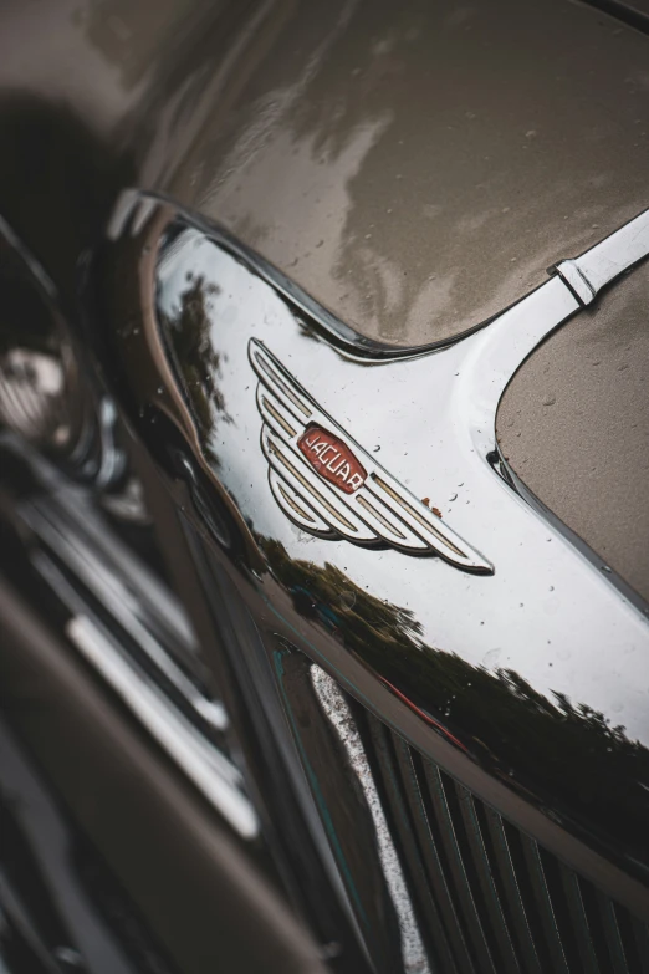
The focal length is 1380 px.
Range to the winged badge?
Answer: 444 millimetres
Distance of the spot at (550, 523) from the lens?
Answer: 421 millimetres
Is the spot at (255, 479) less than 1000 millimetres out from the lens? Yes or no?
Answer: Yes
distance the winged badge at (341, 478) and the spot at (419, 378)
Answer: 41 millimetres
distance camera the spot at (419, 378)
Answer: 446 millimetres
